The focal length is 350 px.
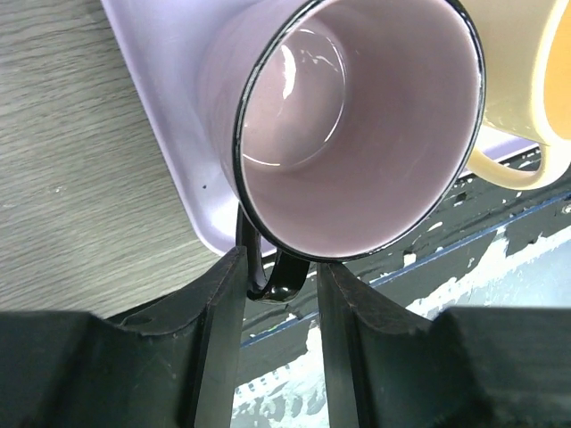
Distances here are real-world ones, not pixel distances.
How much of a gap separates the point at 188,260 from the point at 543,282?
397 millimetres

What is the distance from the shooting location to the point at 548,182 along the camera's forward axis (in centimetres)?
16.4

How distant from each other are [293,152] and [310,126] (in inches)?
0.62

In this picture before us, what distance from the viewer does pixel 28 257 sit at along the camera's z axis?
0.173 metres

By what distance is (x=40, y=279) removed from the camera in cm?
18.0

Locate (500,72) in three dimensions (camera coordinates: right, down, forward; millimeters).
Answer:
(75, -50, 120)

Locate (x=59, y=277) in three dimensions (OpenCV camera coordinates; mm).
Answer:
(-120, 33, 183)

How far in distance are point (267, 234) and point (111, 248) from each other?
119 mm

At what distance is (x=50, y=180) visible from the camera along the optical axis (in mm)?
160

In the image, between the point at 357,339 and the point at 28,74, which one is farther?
the point at 28,74

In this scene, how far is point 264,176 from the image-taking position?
0.175 m

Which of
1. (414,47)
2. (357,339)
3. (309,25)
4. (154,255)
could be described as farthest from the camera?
(154,255)

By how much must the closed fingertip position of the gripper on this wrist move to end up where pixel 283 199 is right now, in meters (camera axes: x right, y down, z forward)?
(0.001, -0.024, 0.009)

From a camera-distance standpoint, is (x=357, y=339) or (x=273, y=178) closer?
(x=357, y=339)

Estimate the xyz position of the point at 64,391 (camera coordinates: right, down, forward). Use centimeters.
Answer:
(-2.1, 1.7, 3.3)

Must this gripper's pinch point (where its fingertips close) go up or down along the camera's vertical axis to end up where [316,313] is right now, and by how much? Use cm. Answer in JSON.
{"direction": "down", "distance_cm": 5.8}

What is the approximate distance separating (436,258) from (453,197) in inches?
2.19

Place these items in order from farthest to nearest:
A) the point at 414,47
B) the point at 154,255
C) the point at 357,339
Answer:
the point at 154,255 > the point at 414,47 > the point at 357,339

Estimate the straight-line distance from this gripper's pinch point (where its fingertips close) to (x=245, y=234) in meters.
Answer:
0.018

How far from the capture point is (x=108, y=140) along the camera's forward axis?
0.162 metres

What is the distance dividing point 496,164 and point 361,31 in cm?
11.4

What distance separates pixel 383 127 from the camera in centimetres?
15.4

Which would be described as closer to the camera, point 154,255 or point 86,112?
point 86,112

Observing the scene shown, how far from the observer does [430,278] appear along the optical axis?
30.2 centimetres

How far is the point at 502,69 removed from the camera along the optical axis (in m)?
0.119

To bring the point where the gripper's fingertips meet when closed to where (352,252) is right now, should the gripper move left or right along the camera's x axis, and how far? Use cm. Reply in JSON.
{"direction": "right", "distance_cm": 2.6}
